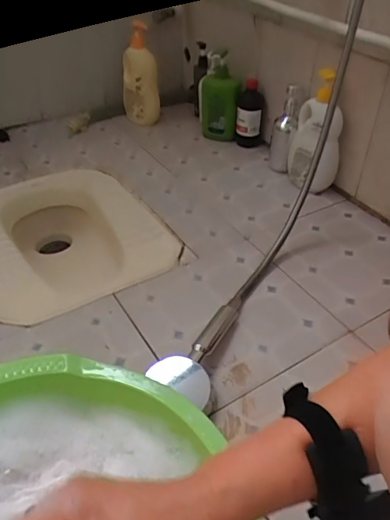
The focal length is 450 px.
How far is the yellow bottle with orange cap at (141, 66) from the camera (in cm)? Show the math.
Endpoints: (141, 21), (141, 125)
Actual size ≈ 29.8 cm
Size in the image = 125 − 21 = 104 px
Distance = focal length × actual size / size in the image = 450 × 29.8 / 104 = 128.9 cm
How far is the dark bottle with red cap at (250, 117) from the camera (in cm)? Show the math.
Endpoints: (253, 78), (246, 147)
Actual size ≈ 18.4 cm
Size in the image = √((253 − 246)² + (147 − 78)²) = 69 px
Distance = focal length × actual size / size in the image = 450 × 18.4 / 69 = 120.0 cm
